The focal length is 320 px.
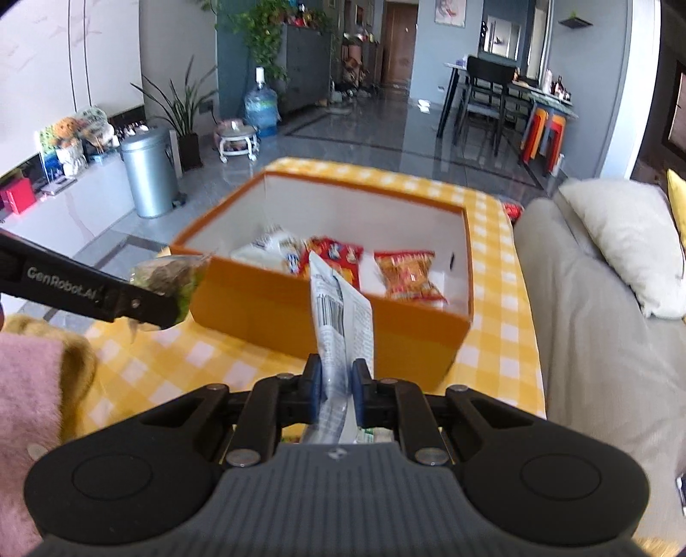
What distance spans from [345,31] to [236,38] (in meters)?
2.959

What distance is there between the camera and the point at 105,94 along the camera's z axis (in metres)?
1.130

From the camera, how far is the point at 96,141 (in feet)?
3.750

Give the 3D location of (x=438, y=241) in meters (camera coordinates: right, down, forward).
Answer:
(0.138, -0.066, 0.431)

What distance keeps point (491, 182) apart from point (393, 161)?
2.268 feet

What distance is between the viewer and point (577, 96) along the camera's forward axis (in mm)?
1827

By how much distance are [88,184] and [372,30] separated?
5526 millimetres

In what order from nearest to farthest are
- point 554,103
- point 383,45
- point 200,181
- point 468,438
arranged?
point 468,438 → point 200,181 → point 554,103 → point 383,45

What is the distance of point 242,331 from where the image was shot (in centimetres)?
34.1

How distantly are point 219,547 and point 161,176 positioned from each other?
61.75 inches

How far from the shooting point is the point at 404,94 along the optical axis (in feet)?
14.500

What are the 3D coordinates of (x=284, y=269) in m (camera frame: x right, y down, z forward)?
(-0.069, -0.025, 0.400)

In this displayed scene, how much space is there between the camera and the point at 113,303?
0.114 m

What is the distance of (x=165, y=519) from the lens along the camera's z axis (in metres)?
0.036

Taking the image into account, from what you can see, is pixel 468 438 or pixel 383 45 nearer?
pixel 468 438

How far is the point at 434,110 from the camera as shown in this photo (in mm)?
3709

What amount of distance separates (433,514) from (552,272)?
0.733m

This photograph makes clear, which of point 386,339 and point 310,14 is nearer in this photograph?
point 386,339

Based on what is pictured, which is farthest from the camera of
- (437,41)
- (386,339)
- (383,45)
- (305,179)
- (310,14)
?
(383,45)

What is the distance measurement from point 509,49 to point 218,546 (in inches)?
217.66

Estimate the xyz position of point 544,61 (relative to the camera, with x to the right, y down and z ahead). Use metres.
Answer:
(2.457, -2.732, 2.510)

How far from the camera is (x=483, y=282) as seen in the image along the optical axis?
0.456m

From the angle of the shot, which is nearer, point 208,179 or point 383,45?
point 208,179
